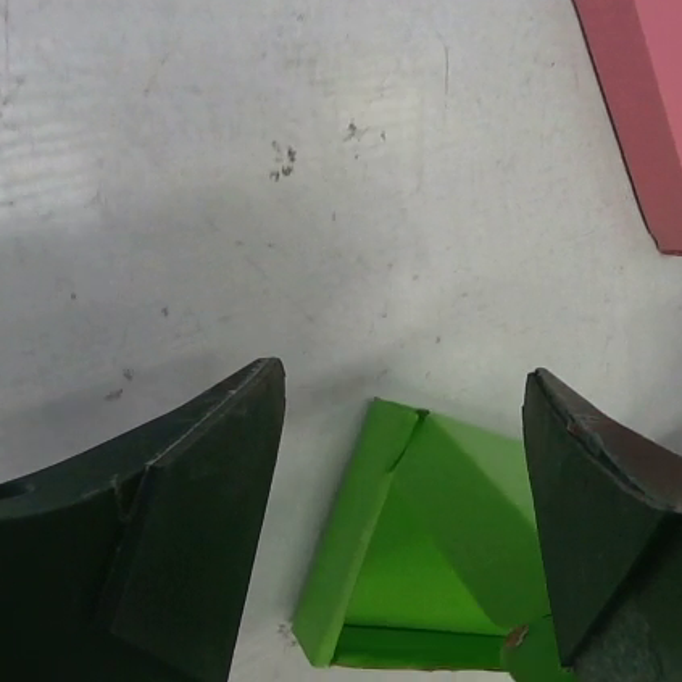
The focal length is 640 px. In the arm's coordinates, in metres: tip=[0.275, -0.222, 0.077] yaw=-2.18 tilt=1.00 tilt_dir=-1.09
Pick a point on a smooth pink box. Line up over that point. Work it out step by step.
Smooth pink box: pixel (663, 15)
Spot straight below the gripper: (293, 352)
Gap right in the picture ≈ 0.143 m
Gap up in the picture ≈ 0.129 m
Picture right, in the arm's axes = (cos(yaw), sin(yaw)) = (cos(-2.18), sin(-2.18)) = (-0.572, -0.820)
Picture up, in the arm's axes = (-sin(yaw), cos(yaw)) = (0.820, -0.572)
Move = gap right · picture right + gap up · picture up = 0.143 · (-0.572, -0.820) + 0.129 · (0.820, -0.572) = (0.024, -0.191) m
Goal = tip + move = (0.275, -0.222) + (0.024, -0.191) = (0.299, -0.413) m
Distance to move = √(0.024² + (-0.191)²) = 0.193 m
Lined up already (within 0.02 m)? 0.193 ≥ 0.02, so no
